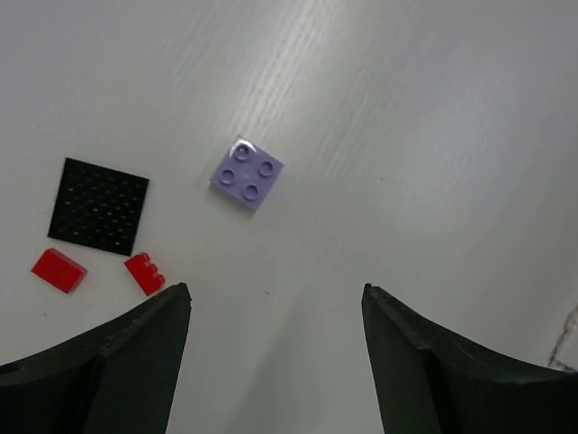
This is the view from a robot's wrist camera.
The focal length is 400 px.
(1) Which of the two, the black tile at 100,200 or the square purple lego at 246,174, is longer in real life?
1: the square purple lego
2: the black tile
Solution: 2
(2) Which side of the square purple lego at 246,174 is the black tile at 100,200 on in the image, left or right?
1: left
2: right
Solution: 1
